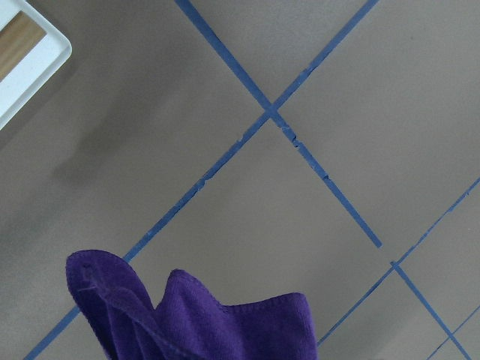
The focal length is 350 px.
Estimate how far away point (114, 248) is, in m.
0.368
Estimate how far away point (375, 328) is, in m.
0.676
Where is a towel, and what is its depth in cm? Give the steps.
Location: (190, 326)
Edges: (78, 304), (307, 304)
Apparent size = 307 − 78 = 229 px
Actual size ≈ 14.7 cm
Depth = focal length × actual size / apparent size = 350 × 14.7 / 229 = 22.5 cm
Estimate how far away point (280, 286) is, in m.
0.507
